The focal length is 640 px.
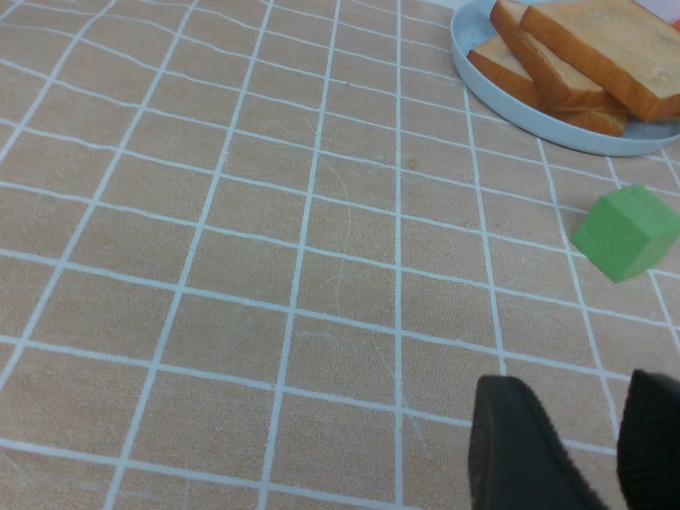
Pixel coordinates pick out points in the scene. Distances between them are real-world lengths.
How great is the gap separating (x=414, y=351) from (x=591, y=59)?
253 millimetres

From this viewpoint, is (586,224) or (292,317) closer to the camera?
(292,317)

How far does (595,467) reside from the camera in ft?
0.822

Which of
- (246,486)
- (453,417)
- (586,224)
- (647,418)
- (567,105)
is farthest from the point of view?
(567,105)

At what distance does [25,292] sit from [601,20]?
1.297 ft

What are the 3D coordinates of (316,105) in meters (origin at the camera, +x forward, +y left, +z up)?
(0.386, 0.014, 0.090)

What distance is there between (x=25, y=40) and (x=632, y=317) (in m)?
0.357

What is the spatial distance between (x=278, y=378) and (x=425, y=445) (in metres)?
0.060

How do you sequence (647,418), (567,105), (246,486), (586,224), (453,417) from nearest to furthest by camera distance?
(647,418) < (246,486) < (453,417) < (586,224) < (567,105)

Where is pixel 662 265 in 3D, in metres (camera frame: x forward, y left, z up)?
(0.356, -0.177, -0.006)

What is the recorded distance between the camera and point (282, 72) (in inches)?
15.84

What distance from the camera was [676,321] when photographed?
32.6 cm

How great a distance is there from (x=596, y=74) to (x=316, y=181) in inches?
8.08

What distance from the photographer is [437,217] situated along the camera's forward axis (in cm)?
33.7

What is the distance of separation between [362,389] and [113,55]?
9.85 inches

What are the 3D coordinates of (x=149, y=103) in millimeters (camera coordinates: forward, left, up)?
(346, 103, 82)

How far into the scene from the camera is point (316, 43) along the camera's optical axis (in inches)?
17.21

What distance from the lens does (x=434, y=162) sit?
37.2 cm

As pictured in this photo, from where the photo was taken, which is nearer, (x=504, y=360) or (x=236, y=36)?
(x=504, y=360)

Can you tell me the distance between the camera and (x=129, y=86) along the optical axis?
1.156 feet

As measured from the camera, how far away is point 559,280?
326mm

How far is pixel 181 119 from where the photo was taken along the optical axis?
1.129 ft

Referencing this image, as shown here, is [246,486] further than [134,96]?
No
